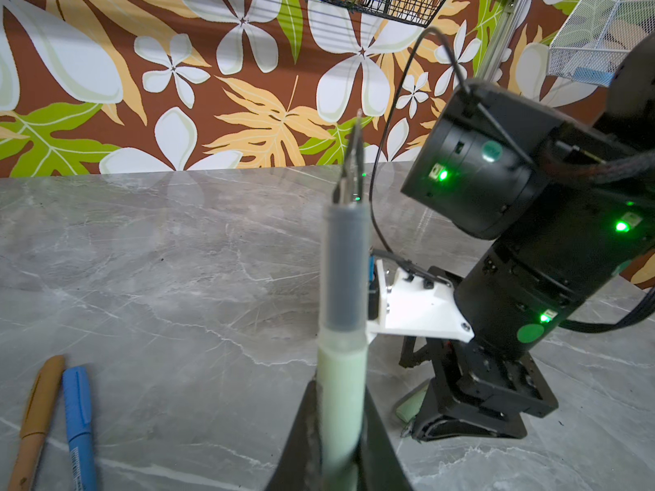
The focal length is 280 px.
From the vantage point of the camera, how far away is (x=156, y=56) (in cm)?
41.2

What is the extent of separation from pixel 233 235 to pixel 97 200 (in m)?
0.206

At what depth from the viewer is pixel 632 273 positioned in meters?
0.528

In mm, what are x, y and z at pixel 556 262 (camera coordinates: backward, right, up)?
(-146, 124, -8)

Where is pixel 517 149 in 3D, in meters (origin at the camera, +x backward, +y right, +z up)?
(-0.135, 0.095, 0.045)

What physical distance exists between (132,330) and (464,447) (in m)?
0.326

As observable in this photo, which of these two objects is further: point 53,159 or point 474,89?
point 53,159

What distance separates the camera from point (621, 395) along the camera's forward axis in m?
0.309

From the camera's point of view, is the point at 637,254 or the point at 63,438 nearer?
the point at 637,254

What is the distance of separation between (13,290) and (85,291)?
62mm

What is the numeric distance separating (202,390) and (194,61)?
17.43 inches

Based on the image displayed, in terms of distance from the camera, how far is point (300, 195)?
52.1 centimetres

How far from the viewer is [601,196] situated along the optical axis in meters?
0.131

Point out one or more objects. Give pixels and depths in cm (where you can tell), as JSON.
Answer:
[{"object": "light green cap", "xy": [411, 406]}, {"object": "brown pen", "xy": [38, 416], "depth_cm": 20.8}, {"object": "marble table", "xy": [157, 254], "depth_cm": 35.4}, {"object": "pale green pen", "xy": [343, 297]}]

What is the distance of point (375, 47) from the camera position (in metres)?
0.544

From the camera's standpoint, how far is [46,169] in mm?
433

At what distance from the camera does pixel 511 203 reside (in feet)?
0.466

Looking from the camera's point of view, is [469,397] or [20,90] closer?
[469,397]
